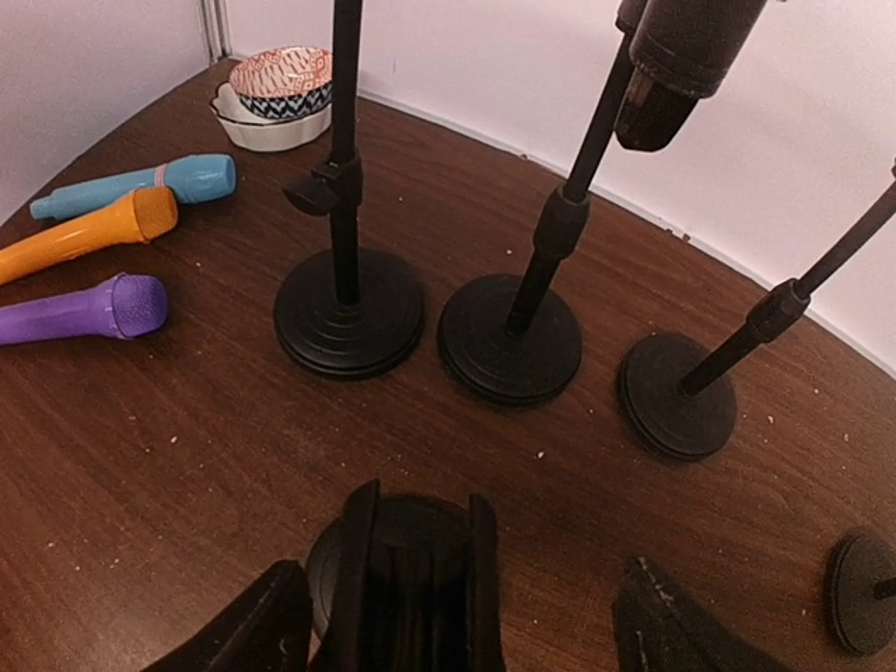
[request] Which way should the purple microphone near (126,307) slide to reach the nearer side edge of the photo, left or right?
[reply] Left
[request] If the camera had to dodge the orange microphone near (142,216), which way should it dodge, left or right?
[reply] Right
